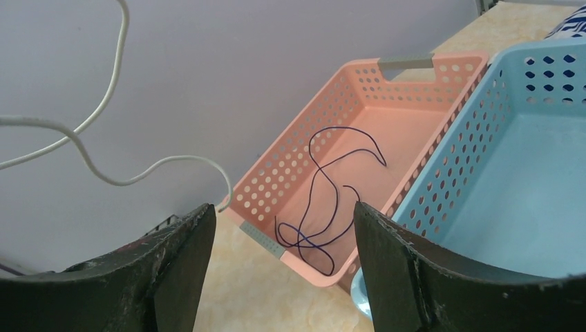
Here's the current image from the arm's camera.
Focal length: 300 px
(1) If the robot shifts sideways to the camera's left, does it go away from or toward the blue basket at (493, 203)?
Solution: away from
(2) Rotate the picture 90 degrees anticlockwise: which edge, bottom or top, is the pink basket at (405, 112) now closer to?
Solution: top
(3) Starting at the middle of the photo, does the path to the pink basket at (405, 112) head towards or away from the left border?
Solution: away from
